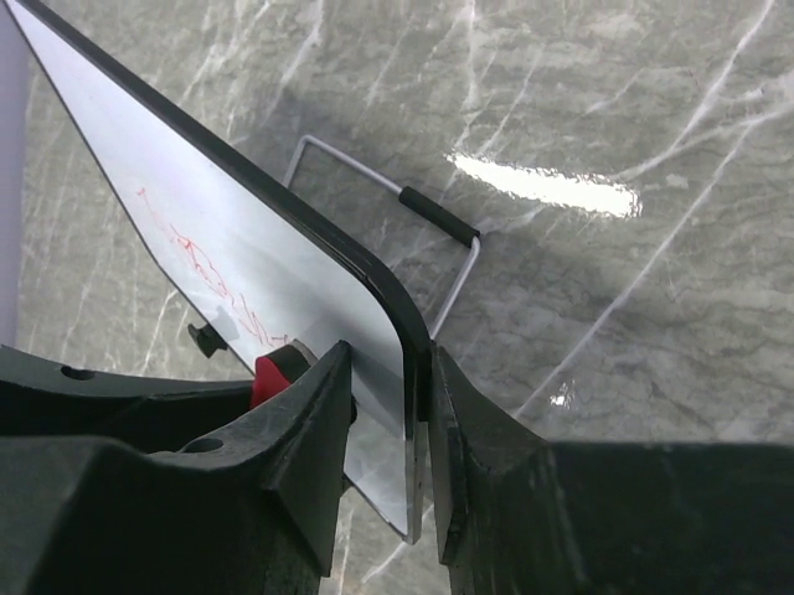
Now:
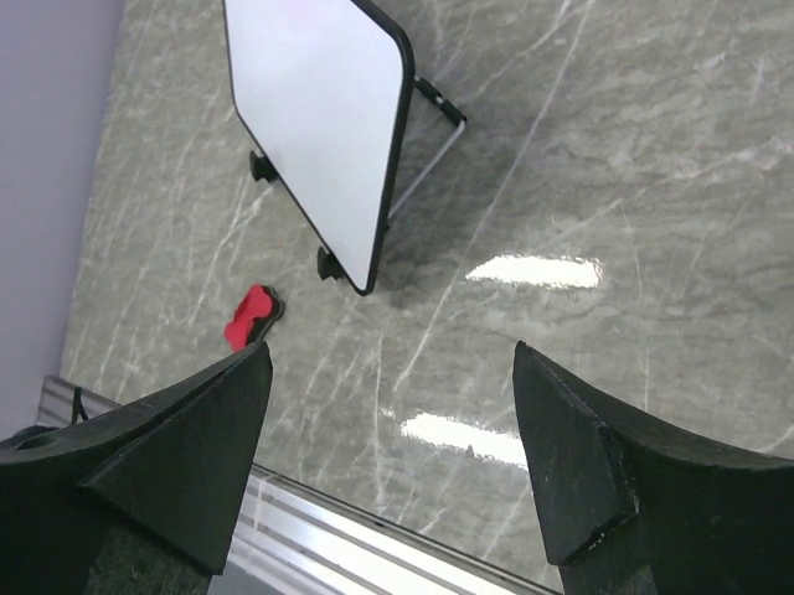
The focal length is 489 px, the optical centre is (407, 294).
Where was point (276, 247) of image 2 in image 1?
hidden
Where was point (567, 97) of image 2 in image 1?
[669, 288]
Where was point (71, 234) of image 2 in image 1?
[7, 210]
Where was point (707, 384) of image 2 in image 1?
out of view
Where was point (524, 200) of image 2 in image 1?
[567, 424]
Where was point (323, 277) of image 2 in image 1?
hidden
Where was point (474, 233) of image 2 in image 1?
hidden
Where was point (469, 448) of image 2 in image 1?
out of view
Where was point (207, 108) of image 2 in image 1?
hidden
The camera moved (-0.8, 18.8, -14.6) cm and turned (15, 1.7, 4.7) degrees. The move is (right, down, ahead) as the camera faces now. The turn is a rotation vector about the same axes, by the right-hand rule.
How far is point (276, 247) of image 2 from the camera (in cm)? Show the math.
Same point in image 1: hidden, so can't triangulate
Estimated depth ≈ 50.2 cm
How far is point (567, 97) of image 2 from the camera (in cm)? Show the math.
Same point in image 1: (669, 288)
Lens distortion: small
Without the rotation = (669, 288) rotated by (-15, -1.7, -4.7) degrees = (661, 396)
Disparity in y = 396 - 97 = 299 px
Pixels from centre = 396 - 294 = 102 px
Depth = (focal length × move down - pixels from centre × move ahead) / disparity = (489 × 18.8 - 102 × (-14.6)) / 299 = (9193.2 - (-1489.2)) / 299 = 10682.4 / 299 = 35.7 cm
